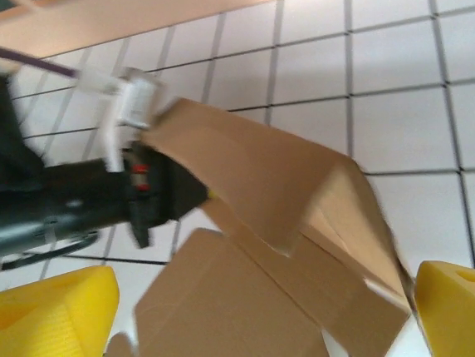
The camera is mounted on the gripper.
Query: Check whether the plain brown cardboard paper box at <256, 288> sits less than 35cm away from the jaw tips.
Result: Yes.
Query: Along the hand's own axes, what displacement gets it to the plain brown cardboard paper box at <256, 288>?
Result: 0.4cm left, 16.8cm down, 15.1cm forward.
